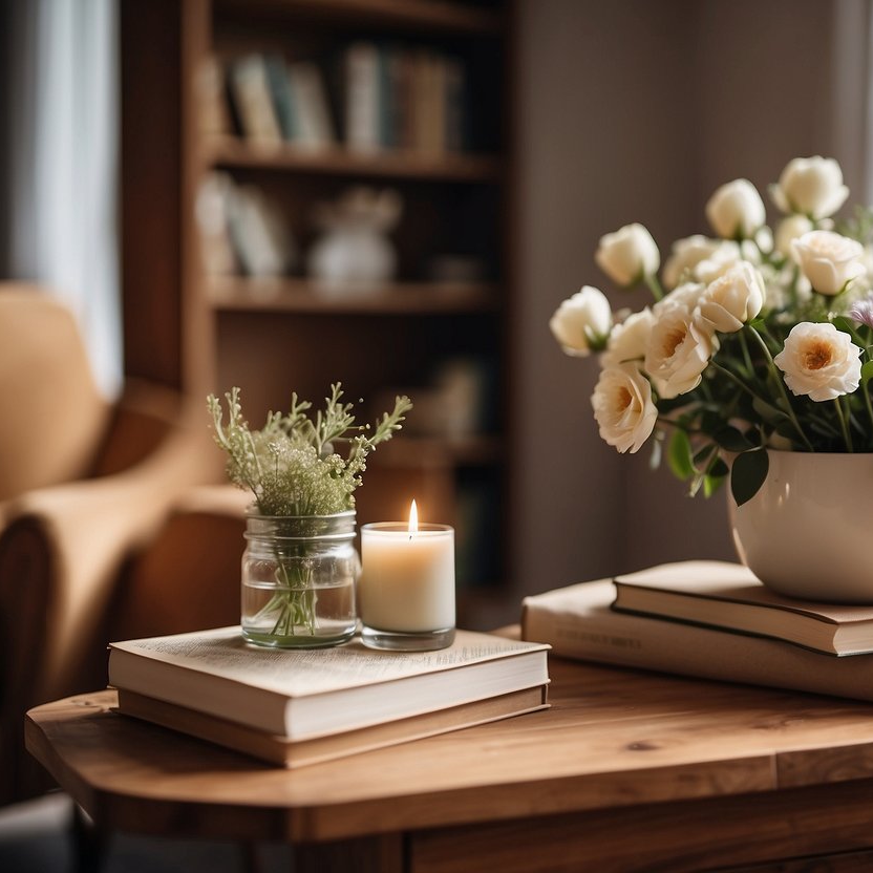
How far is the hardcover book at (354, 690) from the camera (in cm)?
83.5
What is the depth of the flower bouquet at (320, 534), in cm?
90.7
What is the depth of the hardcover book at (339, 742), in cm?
82.4
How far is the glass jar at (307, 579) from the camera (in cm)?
90.6
